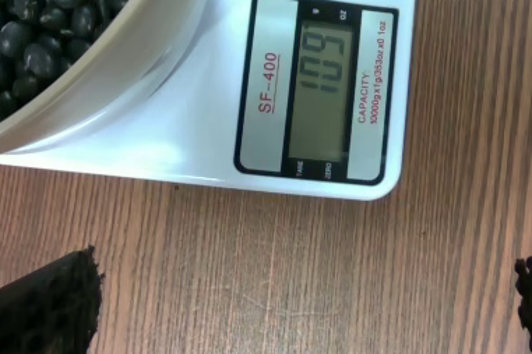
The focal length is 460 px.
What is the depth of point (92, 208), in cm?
18.3
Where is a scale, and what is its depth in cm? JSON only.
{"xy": [274, 112], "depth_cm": 16.5}
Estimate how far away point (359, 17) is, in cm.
17.0
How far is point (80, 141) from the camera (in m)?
0.161
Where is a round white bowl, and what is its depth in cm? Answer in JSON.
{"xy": [147, 35], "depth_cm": 9.8}
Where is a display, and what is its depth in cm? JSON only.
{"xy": [324, 39], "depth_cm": 16.8}
